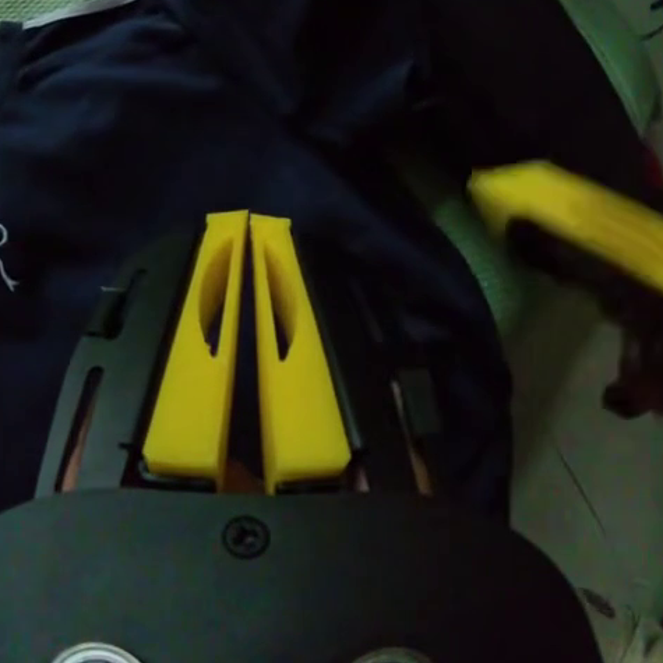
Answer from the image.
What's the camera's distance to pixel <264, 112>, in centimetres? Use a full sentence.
The range from the camera to pixel <264, 112> is 27.2 cm.

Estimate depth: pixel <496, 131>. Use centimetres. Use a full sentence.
From the lens, pixel <496, 131> is about 26.5 cm away.

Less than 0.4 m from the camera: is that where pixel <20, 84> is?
yes

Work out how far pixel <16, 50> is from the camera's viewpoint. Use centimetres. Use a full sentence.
From the lens, pixel <16, 50> is about 19.7 cm away.

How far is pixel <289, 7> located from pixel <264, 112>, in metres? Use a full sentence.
The real-world distance between pixel <289, 7> and pixel <264, 112> is approximately 0.090 m.

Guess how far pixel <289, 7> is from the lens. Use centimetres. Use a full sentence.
Seen from the camera, pixel <289, 7> lies at a depth of 23.6 cm.

